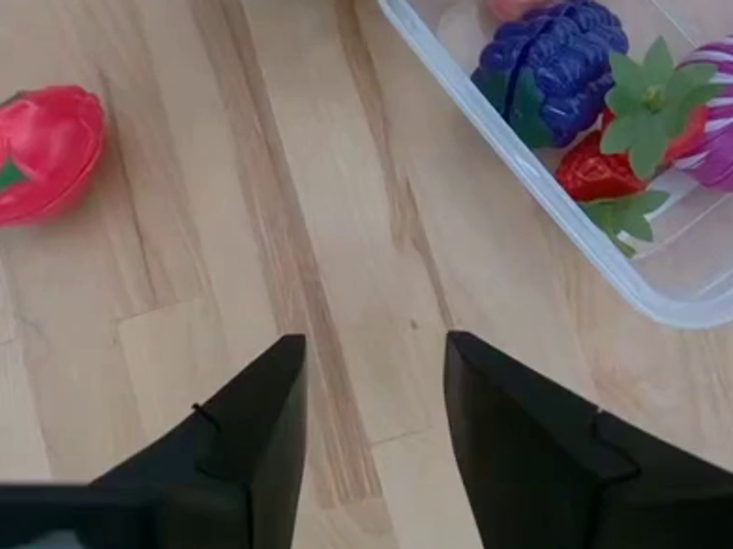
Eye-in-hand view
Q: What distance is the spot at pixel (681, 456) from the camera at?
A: Roughly 6.6 centimeters.
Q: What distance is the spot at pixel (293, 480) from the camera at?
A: Roughly 8.7 centimeters.
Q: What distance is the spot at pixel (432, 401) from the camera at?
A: Roughly 25.3 centimeters.
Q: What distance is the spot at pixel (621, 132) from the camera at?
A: Roughly 20.4 centimeters.
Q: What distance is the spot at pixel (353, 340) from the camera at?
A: Roughly 25.5 centimeters.
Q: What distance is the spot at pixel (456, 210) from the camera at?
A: Roughly 25.5 centimeters.
